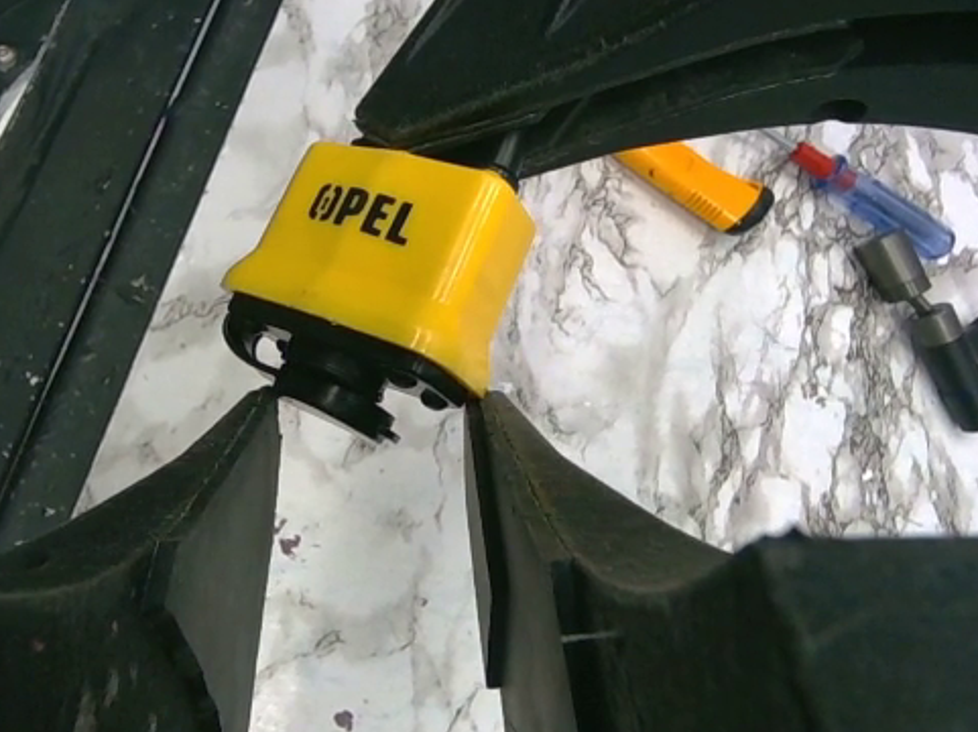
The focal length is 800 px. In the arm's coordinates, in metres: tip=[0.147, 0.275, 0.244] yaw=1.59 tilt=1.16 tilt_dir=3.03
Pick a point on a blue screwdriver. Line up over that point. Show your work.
Blue screwdriver: at (859, 190)
Going straight down, the gripper lands at: (383, 411)
Gap right in the picture ≈ 0.353 m
Gap up in the picture ≈ 0.175 m
Picture right, in the arm's axes = (cos(yaw), sin(yaw)) = (cos(1.59), sin(1.59)) = (-0.019, 1.000)
Picture up, in the arm's axes = (-sin(yaw), cos(yaw)) = (-1.000, -0.019)
Move = gap right × picture right + gap up × picture up = 0.353 × (-0.019, 1.000) + 0.175 × (-1.000, -0.019) = (-0.182, 0.350) m
New position = tip + move = (0.147, 0.275) + (-0.182, 0.350) = (-0.035, 0.625) m
Distance to move = √((-0.182)² + 0.350²) = 0.394 m
Lined up before the move (within 0.02 m)? 0.394 ≥ 0.02, so no
